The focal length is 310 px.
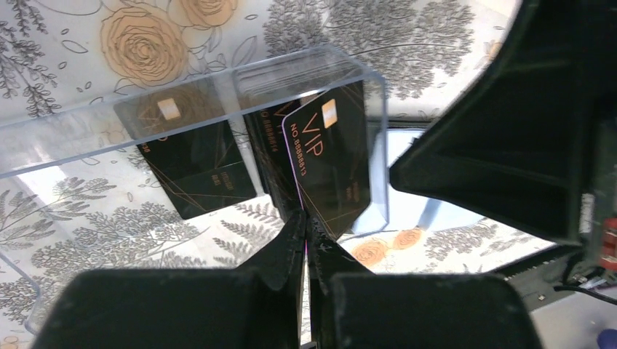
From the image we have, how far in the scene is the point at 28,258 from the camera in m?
0.206

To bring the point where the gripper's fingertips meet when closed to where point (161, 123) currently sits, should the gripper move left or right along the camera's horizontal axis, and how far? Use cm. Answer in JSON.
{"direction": "left", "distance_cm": 7.1}

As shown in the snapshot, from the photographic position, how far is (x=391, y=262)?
1.020 feet

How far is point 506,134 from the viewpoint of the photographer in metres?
0.111

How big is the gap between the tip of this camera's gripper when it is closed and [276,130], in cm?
4.4

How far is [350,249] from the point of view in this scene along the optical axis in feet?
0.927

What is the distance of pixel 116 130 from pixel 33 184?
0.069m

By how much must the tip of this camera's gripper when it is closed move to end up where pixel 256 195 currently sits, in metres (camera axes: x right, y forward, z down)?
(-0.036, 0.074, -0.006)

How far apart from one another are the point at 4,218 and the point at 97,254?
0.183 ft

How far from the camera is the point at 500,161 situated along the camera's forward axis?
11.6cm

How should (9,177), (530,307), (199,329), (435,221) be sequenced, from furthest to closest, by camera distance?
1. (530,307)
2. (435,221)
3. (9,177)
4. (199,329)

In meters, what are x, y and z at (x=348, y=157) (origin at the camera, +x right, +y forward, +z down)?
(0.018, 0.152, -0.010)

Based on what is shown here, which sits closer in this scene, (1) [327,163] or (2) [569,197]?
(2) [569,197]

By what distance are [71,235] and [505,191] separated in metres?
0.250

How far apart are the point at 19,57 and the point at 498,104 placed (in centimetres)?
20.6

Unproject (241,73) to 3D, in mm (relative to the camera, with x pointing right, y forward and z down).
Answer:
(-37, 168, -56)

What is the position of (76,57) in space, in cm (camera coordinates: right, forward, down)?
(-11.4, 15.0, -5.8)

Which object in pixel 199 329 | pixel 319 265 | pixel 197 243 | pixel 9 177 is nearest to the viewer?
pixel 199 329

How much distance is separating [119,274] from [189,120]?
0.420 ft

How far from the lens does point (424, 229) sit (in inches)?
11.42

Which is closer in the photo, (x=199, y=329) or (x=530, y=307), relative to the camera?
(x=199, y=329)

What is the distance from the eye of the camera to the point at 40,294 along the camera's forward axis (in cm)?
22.5

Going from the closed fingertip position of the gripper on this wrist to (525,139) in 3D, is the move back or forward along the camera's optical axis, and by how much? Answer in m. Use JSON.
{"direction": "back", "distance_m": 0.041}

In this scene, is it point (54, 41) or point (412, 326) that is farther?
point (54, 41)

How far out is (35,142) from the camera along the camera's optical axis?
166mm

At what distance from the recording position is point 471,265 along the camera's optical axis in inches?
13.89
